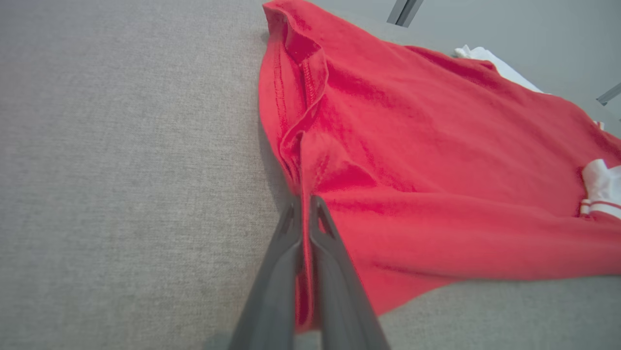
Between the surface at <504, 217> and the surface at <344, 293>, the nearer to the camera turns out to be the surface at <344, 293>.
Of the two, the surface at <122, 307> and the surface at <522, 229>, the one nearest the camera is the surface at <122, 307>.
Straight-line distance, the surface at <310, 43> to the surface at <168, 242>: 17.4 cm.
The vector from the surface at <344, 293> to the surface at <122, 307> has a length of 10.1 cm.
